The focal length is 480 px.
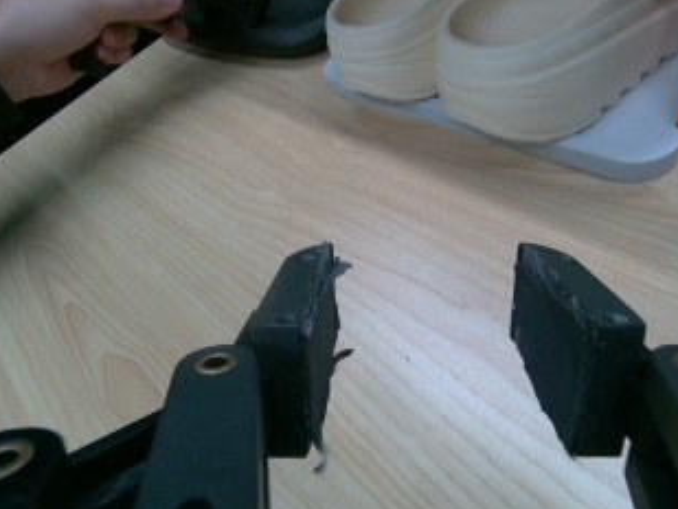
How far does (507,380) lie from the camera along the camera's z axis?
0.593 feet

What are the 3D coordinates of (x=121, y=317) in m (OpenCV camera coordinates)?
(-0.122, 0.036, 0.283)

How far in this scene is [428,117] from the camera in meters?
0.284

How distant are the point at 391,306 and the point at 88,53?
0.291 m

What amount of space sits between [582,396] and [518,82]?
6.77 inches

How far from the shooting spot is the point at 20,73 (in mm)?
338

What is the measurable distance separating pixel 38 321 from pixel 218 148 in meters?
0.159

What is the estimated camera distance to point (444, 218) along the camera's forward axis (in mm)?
240

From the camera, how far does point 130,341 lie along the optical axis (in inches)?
10.59

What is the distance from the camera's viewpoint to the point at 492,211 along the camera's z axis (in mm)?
232

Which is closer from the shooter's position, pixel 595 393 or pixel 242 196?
pixel 595 393

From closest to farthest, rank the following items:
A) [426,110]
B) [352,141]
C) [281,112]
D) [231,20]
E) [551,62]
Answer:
[551,62]
[426,110]
[352,141]
[281,112]
[231,20]

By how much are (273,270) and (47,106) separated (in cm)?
39.5

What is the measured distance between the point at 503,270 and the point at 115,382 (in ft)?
0.663

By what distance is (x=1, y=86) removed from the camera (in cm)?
33.1

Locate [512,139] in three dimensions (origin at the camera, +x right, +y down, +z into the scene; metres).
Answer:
(0.085, -0.056, 0.225)

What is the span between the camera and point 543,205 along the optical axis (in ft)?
0.731

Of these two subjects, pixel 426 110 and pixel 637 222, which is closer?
pixel 637 222

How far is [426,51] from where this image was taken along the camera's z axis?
0.259 metres

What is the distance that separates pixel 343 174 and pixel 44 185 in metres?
0.271

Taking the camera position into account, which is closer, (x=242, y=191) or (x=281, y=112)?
(x=242, y=191)

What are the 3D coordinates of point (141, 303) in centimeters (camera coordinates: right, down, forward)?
(-11.2, 2.8, 28.4)

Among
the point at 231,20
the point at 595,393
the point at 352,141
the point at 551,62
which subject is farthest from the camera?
the point at 231,20
